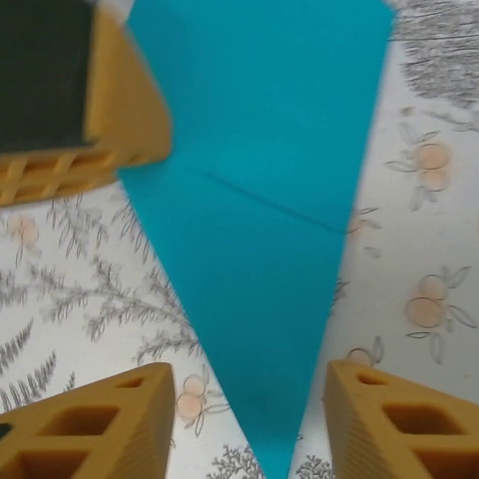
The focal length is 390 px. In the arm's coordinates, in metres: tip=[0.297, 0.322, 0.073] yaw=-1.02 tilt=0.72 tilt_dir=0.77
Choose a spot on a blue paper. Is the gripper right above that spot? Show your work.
Blue paper: pixel (269, 82)
Where the gripper would land: (278, 364)
Gap right in the picture ≈ 0.000 m
Gap up in the picture ≈ 0.117 m
Picture right, in the arm's axes = (cos(yaw), sin(yaw)) = (cos(-1.02), sin(-1.02)) = (0.523, -0.852)
Picture up, in the arm's axes = (-sin(yaw), cos(yaw)) = (0.852, 0.523)
Move = gap right · picture right + gap up · picture up = 0.000 · (0.523, -0.852) + 0.117 · (0.852, 0.523) = (0.100, 0.061) m
Target = tip + move = (0.297, 0.322) + (0.100, 0.061) = (0.397, 0.383) m
Distance to move = √(0.100² + 0.061²) = 0.117 m
Lined up (within 0.02 m)? 0.117 ≥ 0.02, so no
